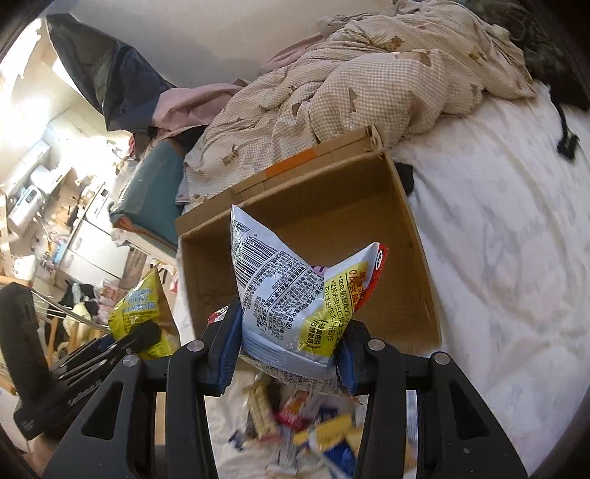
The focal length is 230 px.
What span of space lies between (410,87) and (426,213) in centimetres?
20.9

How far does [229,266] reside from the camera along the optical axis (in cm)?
36.6

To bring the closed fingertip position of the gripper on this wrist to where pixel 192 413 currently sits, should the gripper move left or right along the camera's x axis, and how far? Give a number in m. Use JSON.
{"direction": "left", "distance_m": 0.026}

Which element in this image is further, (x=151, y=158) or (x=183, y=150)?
(x=183, y=150)

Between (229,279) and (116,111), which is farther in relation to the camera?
(116,111)

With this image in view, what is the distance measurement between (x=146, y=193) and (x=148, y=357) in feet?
1.886

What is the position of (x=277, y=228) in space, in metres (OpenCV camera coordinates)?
(-0.012, -0.024, 0.335)

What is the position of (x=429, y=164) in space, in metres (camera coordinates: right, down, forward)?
(0.236, -0.132, 0.303)

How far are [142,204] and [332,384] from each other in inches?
25.75

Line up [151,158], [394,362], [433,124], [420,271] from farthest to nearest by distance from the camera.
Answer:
[151,158], [433,124], [420,271], [394,362]

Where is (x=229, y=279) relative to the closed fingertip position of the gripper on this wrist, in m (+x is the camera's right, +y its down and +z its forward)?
(-0.092, 0.019, 0.229)

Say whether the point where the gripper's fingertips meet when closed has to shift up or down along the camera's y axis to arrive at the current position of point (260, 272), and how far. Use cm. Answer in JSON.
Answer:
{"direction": "up", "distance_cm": 2.4}

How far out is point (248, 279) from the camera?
10.0cm

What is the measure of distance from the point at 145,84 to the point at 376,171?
1.092 m

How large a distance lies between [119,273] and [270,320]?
2.817 m

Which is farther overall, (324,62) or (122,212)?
(122,212)

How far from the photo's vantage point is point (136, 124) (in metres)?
0.687

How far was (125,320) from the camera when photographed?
15.1 centimetres

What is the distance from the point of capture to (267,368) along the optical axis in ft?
0.327

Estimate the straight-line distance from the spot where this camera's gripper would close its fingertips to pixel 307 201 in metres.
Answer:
0.159

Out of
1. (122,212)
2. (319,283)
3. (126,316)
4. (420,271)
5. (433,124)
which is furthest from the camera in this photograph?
(122,212)

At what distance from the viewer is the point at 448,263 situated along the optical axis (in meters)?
0.230

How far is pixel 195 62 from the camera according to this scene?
3.463 ft

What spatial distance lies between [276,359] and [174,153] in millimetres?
911

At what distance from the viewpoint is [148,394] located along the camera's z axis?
56 millimetres

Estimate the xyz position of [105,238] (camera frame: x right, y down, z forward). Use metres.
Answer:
(-2.132, -0.080, 2.059)

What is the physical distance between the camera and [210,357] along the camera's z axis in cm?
7.1
